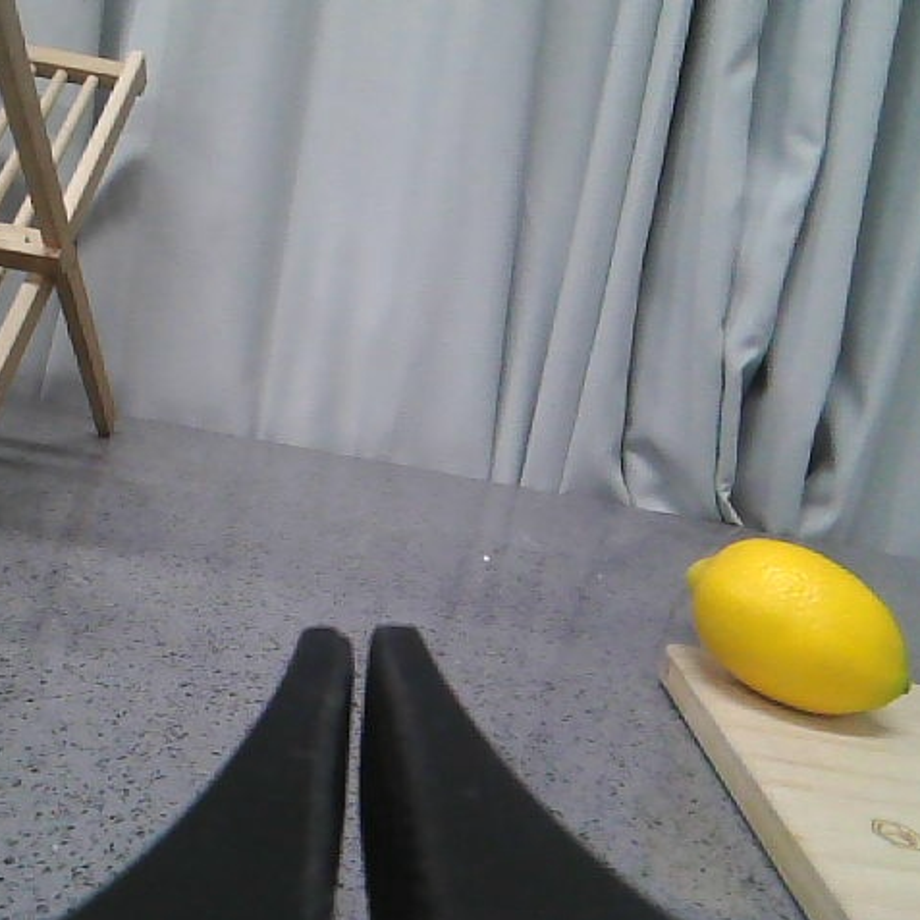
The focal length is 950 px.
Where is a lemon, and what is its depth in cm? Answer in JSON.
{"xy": [787, 618], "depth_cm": 38.4}
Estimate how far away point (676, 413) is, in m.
0.761
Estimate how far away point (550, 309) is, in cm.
76.3
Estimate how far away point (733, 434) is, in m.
0.751
